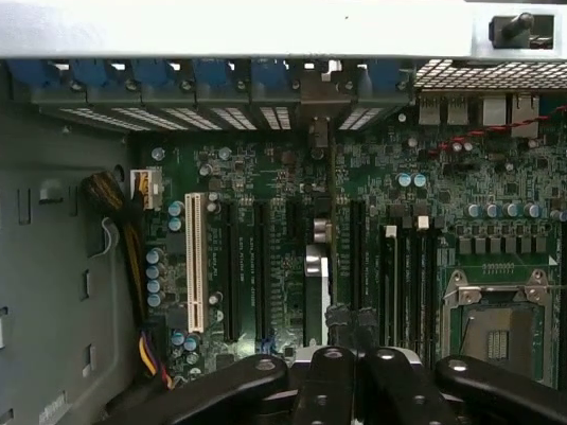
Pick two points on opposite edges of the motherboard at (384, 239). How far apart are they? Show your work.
True size: about 27.5 cm
Edge pixels: (145, 235), (561, 242)
Size in the image = sqrt((561 - 145)^2 + (242 - 235)^2) = 416 px
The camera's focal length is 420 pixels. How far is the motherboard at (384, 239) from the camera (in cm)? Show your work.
Distance from the camera = focal length * true size / size in the image = 420 * 27.5 / 416 = 27.8 cm
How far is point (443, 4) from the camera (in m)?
0.119
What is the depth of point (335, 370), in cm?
10.0
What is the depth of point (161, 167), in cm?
26.4
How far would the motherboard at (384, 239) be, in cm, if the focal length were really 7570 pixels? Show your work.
Distance from the camera = focal length * true size / size in the image = 7570 * 27.5 / 416 = 500.4 cm
